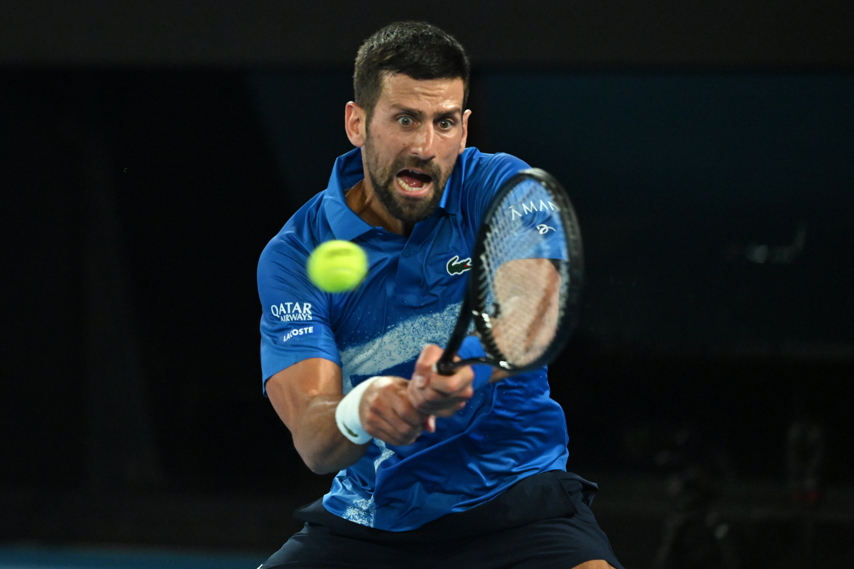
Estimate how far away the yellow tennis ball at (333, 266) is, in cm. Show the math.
Opposite edges: (306, 266), (367, 266)
Actual size ≈ 7.6 cm
Size in the image = 367 - 306 = 61 px
Focal length ≈ 10490 px
Distance = focal length * actual size / size in the image = 10490 * 7.6 / 61 = 1307.0 cm
